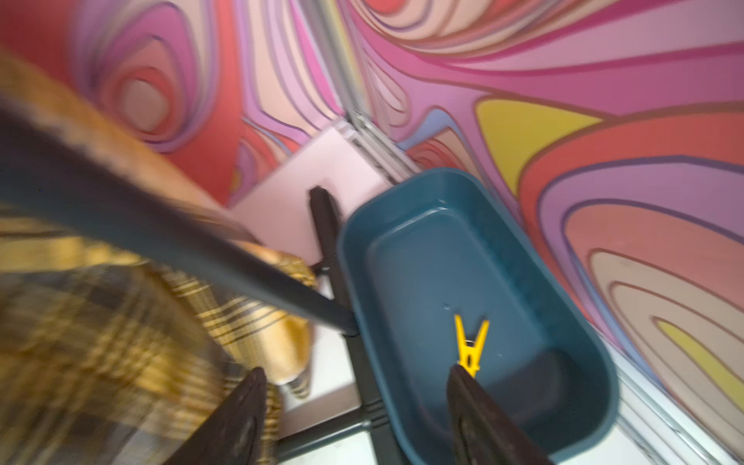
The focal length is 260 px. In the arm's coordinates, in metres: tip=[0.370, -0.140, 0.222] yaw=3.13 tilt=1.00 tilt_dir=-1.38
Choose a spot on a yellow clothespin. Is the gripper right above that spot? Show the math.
Yellow clothespin: at (471, 352)
Going straight down, the gripper lands at: (421, 386)
Error right in the image ≈ 0.053 m
Error up in the image ≈ 0.028 m
Image right, in the arm's axes = (cos(yaw), sin(yaw)) = (cos(3.13), sin(3.13)) = (-1.000, 0.012)
Image up, in the arm's axes = (-sin(yaw), cos(yaw)) = (-0.012, -1.000)
Move = error right × image right + error up × image up = 0.053 × (-1.000, 0.012) + 0.028 × (-0.012, -1.000) = (-0.053, -0.027) m
New position = tip + move = (0.370, -0.140) + (-0.053, -0.027) = (0.317, -0.167) m
Length of the move = √((-0.053)² + (-0.027)²) = 0.059 m
Lined up (within 0.02 m)? 0.059 ≥ 0.02, so no
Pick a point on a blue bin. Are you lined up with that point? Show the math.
Blue bin: at (438, 255)
Going straight down, the gripper lands at: (421, 386)
Error right in the image ≈ 0.034 m
Error up in the image ≈ 0.129 m
Image right, in the arm's axes = (cos(yaw), sin(yaw)) = (cos(3.13), sin(3.13)) = (-1.000, 0.012)
Image up, in the arm's axes = (-sin(yaw), cos(yaw)) = (-0.012, -1.000)
Move = error right × image right + error up × image up = 0.034 × (-1.000, 0.012) + 0.129 × (-0.012, -1.000) = (-0.036, -0.129) m
New position = tip + move = (0.370, -0.140) + (-0.036, -0.129) = (0.334, -0.269) m
Length of the move = √((-0.036)² + (-0.129)²) = 0.134 m
Lined up (within 0.02 m)? 0.134 ≥ 0.02, so no
